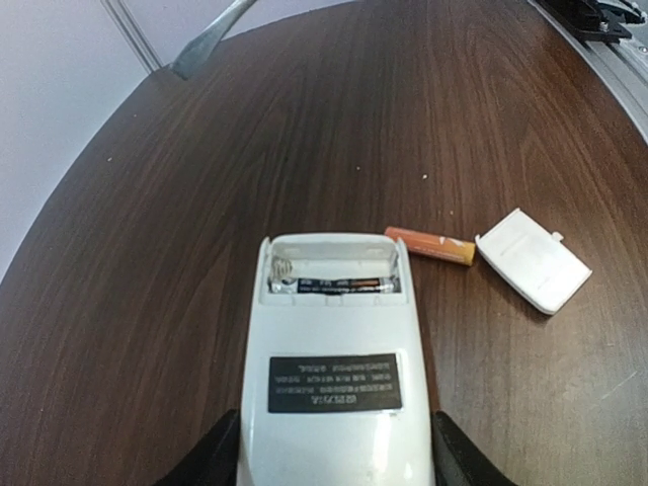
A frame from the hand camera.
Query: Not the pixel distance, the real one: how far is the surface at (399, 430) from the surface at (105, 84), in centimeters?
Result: 74.1 centimeters
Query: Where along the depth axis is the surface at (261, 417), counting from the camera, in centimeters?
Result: 8.3 centimeters
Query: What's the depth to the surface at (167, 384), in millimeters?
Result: 158 millimeters
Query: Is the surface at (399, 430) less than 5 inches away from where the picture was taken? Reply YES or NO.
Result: YES
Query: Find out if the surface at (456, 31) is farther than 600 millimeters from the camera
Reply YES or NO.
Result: NO
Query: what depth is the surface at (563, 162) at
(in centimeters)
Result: 16.0 centimeters
